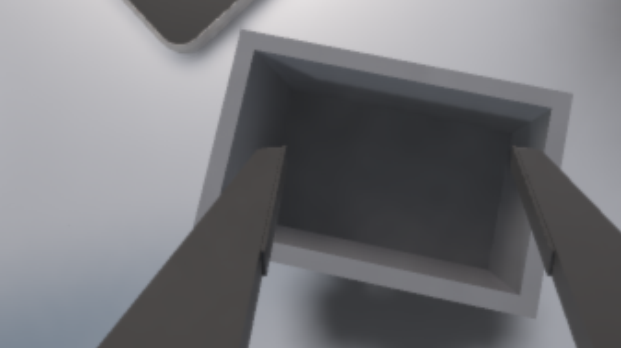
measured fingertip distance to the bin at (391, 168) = 12.0cm
